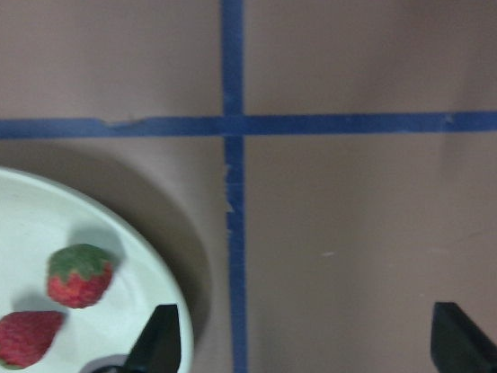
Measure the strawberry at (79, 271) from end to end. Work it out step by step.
Physical size ≈ 3.1 cm
Endpoints: (79, 244), (79, 307)
Apparent size = 307 − 244 = 63 px
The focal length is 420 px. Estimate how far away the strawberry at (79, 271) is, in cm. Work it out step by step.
Distance = focal length × physical size ÷ apparent size = 420 × 3.1 ÷ 63 = 20.7 cm
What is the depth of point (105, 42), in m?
0.181
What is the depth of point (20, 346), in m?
0.223
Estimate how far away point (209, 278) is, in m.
0.236
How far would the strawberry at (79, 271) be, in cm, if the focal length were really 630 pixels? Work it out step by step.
Distance = focal length × physical size ÷ apparent size = 630 × 3.1 ÷ 63 = 31.0 cm
